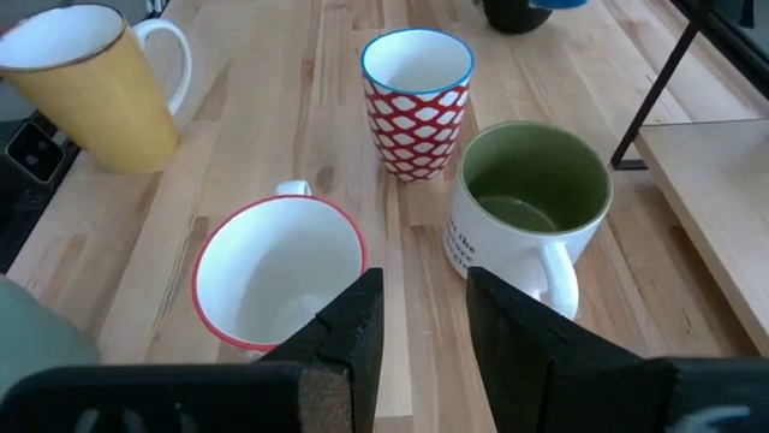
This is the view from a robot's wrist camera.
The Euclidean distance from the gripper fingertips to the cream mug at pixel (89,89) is 12.6 in.
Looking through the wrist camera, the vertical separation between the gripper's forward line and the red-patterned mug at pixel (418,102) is 1.4 in up.
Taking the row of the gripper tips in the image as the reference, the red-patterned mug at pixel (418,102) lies above it.
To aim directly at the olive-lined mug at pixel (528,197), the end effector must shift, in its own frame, down.
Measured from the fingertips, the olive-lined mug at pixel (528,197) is 9.3 in away.
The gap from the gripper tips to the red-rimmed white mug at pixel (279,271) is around 6.5 in.
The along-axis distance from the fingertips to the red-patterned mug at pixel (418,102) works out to 7.3 in.
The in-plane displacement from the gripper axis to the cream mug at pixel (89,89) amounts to 9.4 in left and 1.8 in up.
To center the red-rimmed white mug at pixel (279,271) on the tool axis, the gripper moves 3.3 in left and 2.6 in down.
